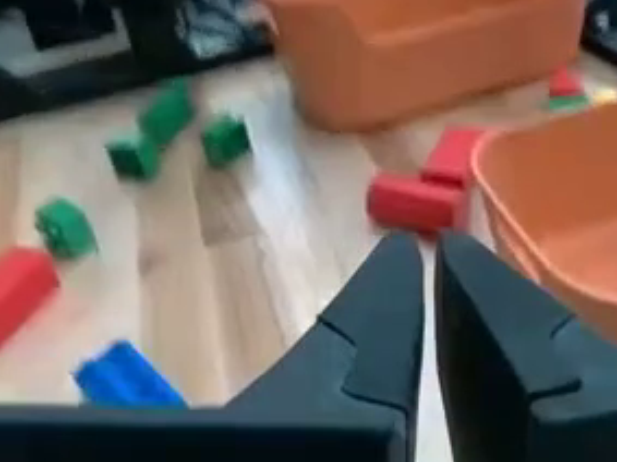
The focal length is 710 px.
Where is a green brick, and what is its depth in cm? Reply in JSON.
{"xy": [62, 223], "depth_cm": 46.4}
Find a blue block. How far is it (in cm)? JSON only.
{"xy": [118, 380], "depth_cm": 34.9}
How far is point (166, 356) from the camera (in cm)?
38.7
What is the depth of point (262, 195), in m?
0.511
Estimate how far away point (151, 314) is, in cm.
41.7
